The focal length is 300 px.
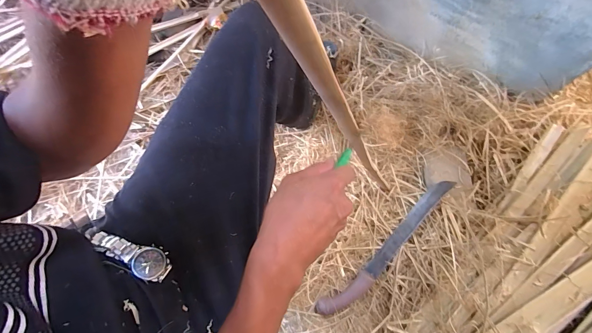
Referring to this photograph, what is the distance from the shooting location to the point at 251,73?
0.348 meters

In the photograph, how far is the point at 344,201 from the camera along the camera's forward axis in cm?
29.1

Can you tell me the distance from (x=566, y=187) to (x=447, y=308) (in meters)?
0.334

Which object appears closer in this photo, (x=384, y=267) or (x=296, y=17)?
(x=296, y=17)

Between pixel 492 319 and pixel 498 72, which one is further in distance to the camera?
pixel 498 72

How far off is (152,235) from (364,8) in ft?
2.741

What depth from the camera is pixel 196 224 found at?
0.360 metres

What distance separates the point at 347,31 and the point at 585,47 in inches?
22.17

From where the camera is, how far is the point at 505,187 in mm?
702

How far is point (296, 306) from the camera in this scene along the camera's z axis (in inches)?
26.67

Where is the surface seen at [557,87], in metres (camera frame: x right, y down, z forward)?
(0.614, -0.186, 0.711)

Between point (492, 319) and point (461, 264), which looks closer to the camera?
point (492, 319)

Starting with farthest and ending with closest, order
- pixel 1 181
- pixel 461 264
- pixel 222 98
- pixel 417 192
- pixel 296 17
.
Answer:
1. pixel 417 192
2. pixel 461 264
3. pixel 222 98
4. pixel 1 181
5. pixel 296 17

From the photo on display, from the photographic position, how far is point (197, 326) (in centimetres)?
34.4

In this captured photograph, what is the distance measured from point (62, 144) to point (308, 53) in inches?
7.17

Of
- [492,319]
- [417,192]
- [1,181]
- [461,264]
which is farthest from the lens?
[417,192]

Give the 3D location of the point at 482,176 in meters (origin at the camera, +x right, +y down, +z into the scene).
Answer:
(0.458, 0.026, 0.745)

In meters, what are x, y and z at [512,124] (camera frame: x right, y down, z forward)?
(0.514, -0.099, 0.719)

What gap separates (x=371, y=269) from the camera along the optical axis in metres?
0.671

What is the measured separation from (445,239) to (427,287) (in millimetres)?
108

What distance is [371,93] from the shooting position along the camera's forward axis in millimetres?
845

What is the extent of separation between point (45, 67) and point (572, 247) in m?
0.803

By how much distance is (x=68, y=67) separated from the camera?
0.144 metres
